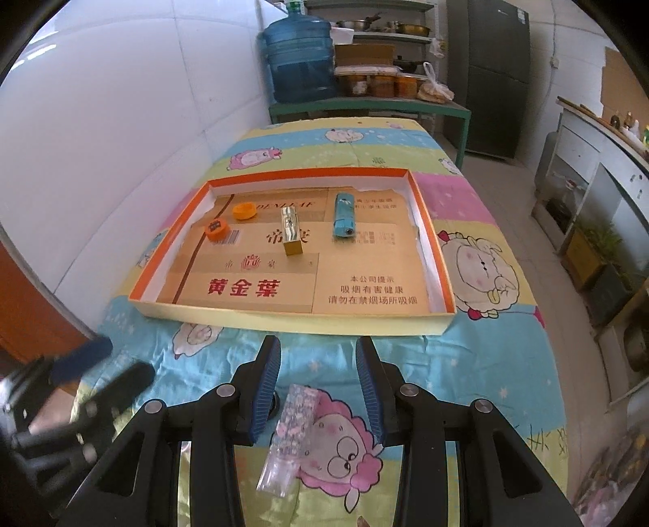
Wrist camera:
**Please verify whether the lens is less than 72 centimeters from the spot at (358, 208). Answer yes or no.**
Yes.

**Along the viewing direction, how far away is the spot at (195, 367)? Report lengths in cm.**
Around 18.6 centimeters.

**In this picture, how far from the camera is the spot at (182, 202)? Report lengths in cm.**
Around 38.8 centimeters.

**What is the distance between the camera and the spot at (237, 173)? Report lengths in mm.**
Around 421 millimeters.

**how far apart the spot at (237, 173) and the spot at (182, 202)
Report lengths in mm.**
Around 116 millimeters.

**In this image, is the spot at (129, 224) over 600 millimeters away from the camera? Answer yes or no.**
No.

